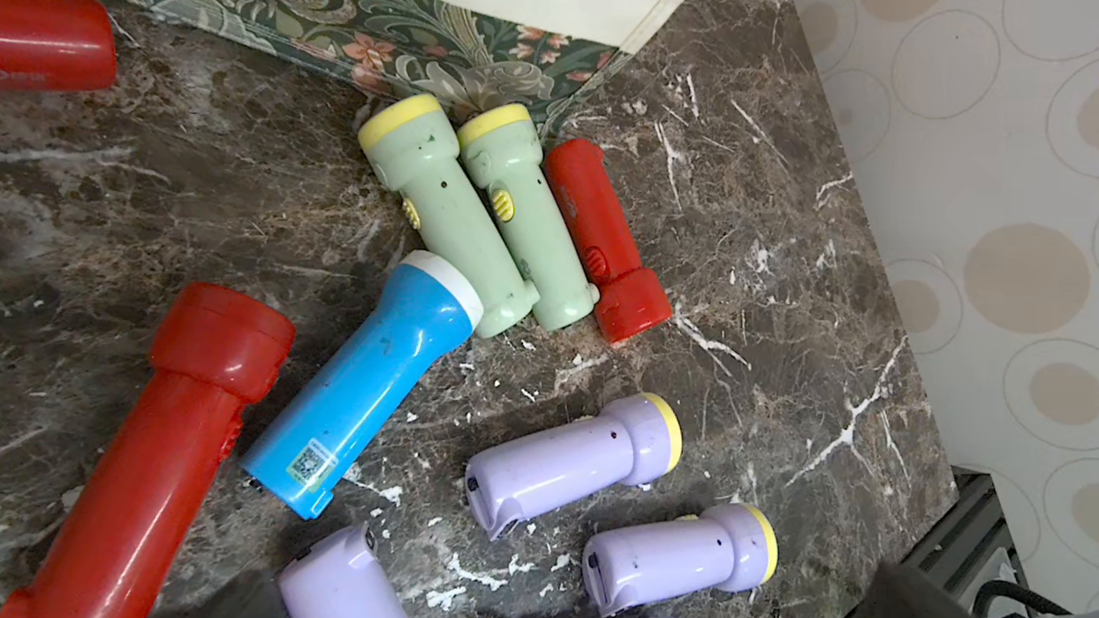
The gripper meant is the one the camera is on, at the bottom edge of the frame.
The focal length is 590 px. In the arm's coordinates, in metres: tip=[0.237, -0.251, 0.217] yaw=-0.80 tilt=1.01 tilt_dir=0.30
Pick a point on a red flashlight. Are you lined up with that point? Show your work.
Red flashlight: at (152, 472)
Spot straight below the gripper: (301, 557)
Error right in the picture ≈ -0.056 m
Error up in the picture ≈ 0.027 m
Picture right, in the arm's axes = (cos(yaw), sin(yaw)) = (cos(-0.80), sin(-0.80)) = (0.697, -0.717)
Picture up, in the arm's axes = (-sin(yaw), cos(yaw)) = (0.717, 0.697)
Move = error right × picture right + error up × picture up = -0.056 × (0.697, -0.717) + 0.027 × (0.717, 0.697) = (-0.020, 0.059) m
New position = tip + move = (0.237, -0.251) + (-0.020, 0.059) = (0.217, -0.192) m
Length of the move = √((-0.020)² + 0.059²) = 0.062 m
Lined up (within 0.02 m)? 0.062 ≥ 0.02, so no
